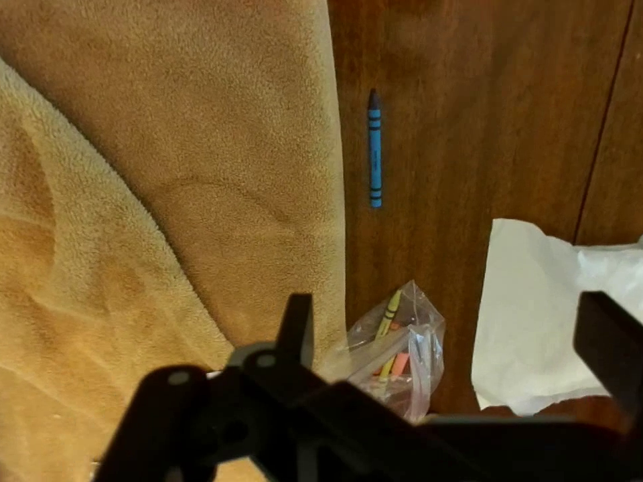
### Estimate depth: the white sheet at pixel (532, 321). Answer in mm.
Looks like 419 millimeters.

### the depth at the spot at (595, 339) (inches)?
I'd say 5.6 inches.

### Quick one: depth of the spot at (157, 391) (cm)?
That's 10.5 centimeters.

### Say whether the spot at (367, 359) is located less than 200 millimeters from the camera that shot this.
no

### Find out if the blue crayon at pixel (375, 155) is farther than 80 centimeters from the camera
no

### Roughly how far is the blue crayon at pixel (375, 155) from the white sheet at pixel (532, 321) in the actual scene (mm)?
Just about 209 millimeters.

